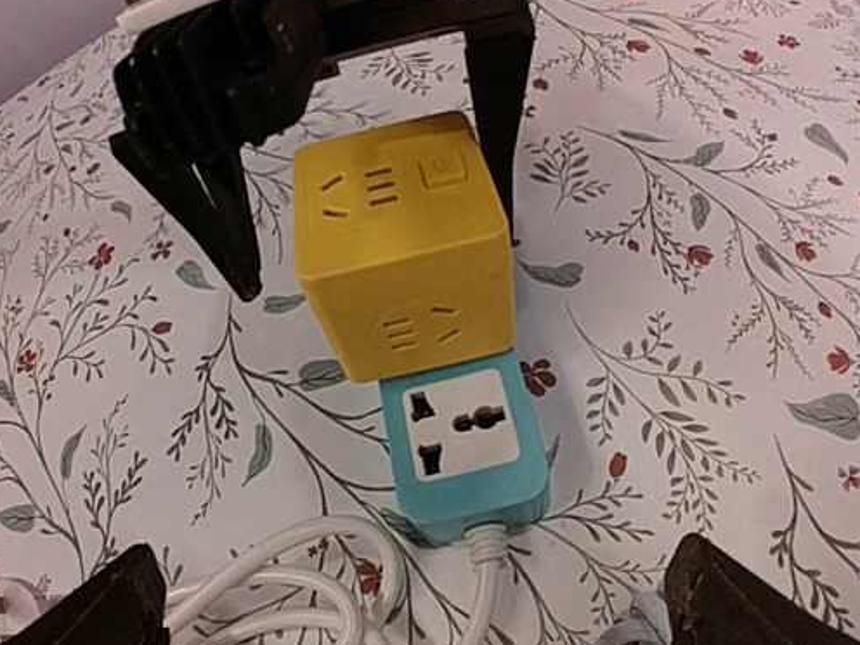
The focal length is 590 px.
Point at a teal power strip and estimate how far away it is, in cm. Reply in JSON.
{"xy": [469, 462], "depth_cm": 17.7}
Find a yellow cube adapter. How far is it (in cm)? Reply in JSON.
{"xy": [403, 255], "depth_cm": 15.6}
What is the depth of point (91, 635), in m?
0.07
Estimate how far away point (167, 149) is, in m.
0.10
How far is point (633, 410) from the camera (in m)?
0.21
